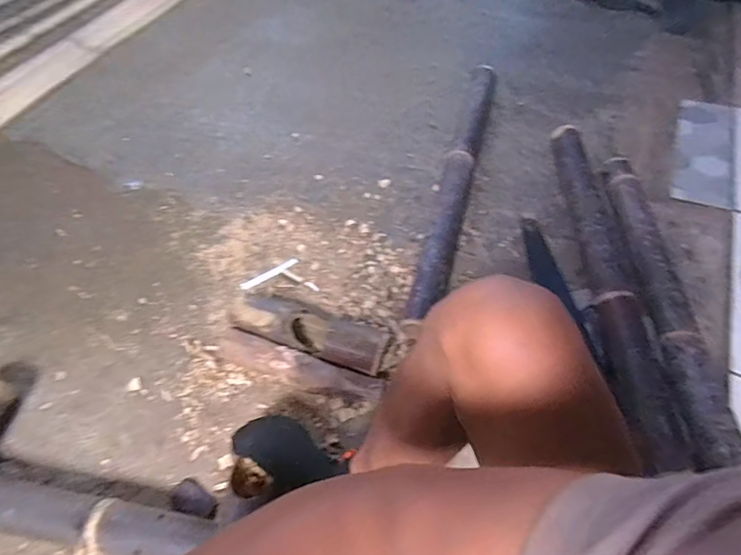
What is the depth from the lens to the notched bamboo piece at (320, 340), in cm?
80.2
